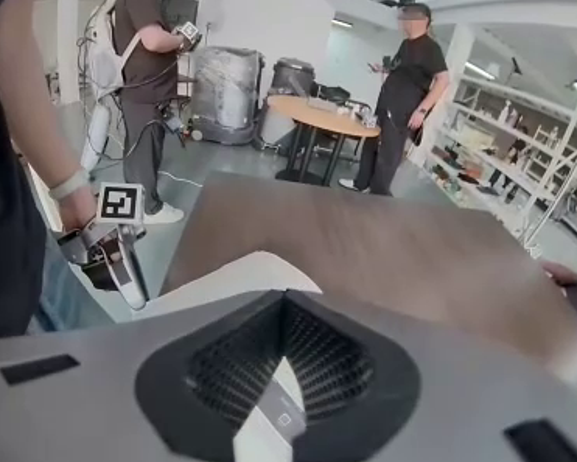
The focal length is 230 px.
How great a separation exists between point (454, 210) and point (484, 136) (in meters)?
2.655

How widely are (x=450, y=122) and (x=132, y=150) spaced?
402.7 cm

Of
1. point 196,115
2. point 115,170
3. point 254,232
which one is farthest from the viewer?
point 196,115

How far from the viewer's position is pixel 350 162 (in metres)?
2.961

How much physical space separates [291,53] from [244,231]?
365.0 cm

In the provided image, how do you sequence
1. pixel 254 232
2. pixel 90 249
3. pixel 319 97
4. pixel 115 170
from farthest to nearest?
pixel 319 97 → pixel 115 170 → pixel 254 232 → pixel 90 249

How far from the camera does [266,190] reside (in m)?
0.673

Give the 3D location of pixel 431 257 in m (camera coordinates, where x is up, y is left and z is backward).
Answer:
(-0.085, -0.386, -0.596)

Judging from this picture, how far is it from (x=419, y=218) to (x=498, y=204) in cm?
250.5

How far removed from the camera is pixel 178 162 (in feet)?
6.876

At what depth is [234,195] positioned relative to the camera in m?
0.624

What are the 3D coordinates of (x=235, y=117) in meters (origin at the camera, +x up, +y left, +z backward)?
(1.238, 0.595, -2.357)

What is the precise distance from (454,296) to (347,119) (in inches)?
65.84

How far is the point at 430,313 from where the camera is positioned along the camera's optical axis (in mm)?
460

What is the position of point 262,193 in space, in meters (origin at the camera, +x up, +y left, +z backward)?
(0.104, 0.075, -0.658)

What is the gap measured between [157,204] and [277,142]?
61.06 inches

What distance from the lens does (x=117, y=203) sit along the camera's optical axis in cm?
29.9

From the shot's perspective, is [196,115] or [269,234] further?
[196,115]

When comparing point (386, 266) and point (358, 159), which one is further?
point (358, 159)

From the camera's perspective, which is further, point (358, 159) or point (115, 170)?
point (358, 159)

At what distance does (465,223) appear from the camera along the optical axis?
0.783m

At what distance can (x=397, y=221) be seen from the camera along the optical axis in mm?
693

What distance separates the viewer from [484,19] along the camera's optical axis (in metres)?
1.629
